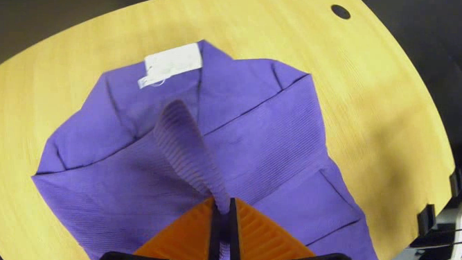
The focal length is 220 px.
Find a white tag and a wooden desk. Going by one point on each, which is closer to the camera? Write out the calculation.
White tag: at (172, 63), depth ≈ 34.7 cm
Wooden desk: at (392, 89), depth ≈ 38.8 cm
Comparison: 34.7 < 38.8
Answer: white tag
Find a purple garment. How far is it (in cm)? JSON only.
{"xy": [260, 136], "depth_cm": 31.5}
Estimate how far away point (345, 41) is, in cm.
41.3
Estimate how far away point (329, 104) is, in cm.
35.8
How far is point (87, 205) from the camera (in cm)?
26.0
